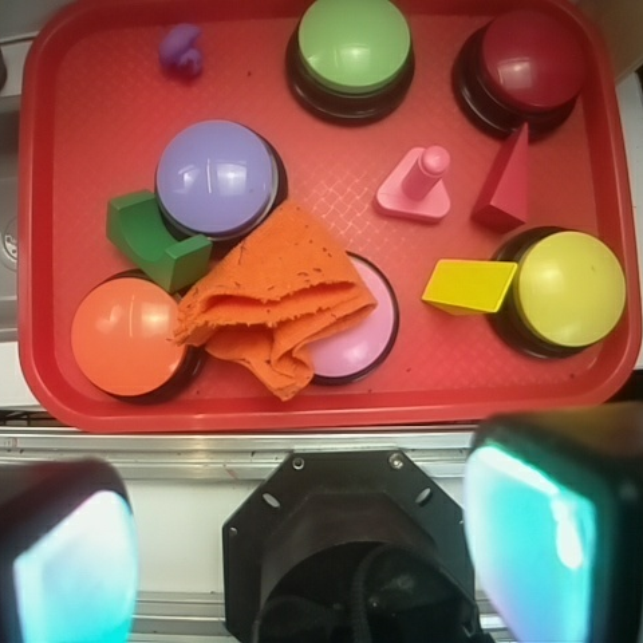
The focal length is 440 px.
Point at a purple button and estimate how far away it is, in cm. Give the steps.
Pixel: (217, 172)
Edge pixels: (156, 180), (277, 180)
Apparent size = 277 - 156 = 121 px
Real size ≈ 7.5 cm
Depth = focal length × real size / apparent size = 440 × 7.5 / 121 = 27.3 cm
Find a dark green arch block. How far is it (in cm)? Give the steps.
Pixel: (152, 240)
Edge pixels: (110, 201), (201, 276)
Apparent size = √((201 - 110)² + (276 - 201)²) = 118 px
Real size ≈ 7.0 cm
Depth = focal length × real size / apparent size = 440 × 7.0 / 118 = 26.1 cm
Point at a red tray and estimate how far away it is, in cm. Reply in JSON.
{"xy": [58, 174], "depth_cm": 30.5}
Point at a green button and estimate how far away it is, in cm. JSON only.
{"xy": [354, 47], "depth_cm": 27.3}
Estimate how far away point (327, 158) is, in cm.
30.4
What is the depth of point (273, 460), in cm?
28.7
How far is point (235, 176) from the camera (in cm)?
26.2
